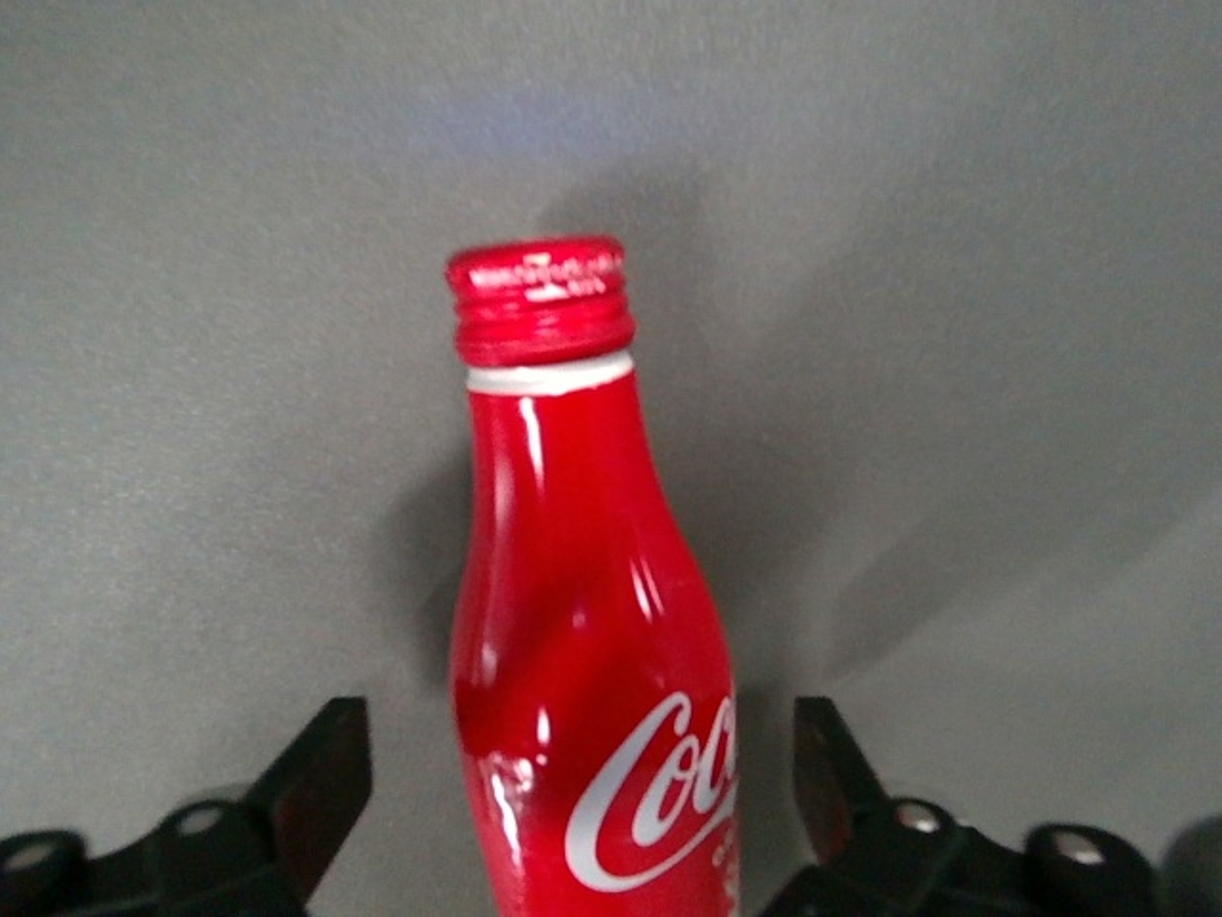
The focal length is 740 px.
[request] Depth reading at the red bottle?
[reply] Looks like 11.8 centimeters.
